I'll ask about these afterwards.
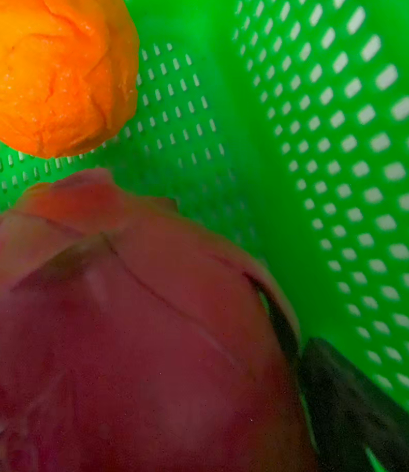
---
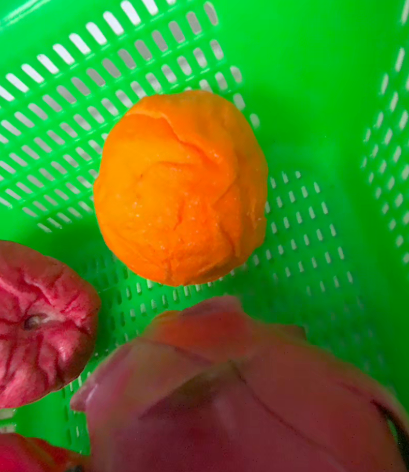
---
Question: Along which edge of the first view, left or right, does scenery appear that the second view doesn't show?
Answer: Right.

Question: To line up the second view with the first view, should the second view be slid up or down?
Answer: Up.

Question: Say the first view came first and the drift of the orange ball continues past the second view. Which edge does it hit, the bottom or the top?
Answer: The bottom.

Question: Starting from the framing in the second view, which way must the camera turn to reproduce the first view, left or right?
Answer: Right.

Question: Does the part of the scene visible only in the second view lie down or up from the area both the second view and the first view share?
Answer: Up.

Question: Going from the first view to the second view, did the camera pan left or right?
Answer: Left.

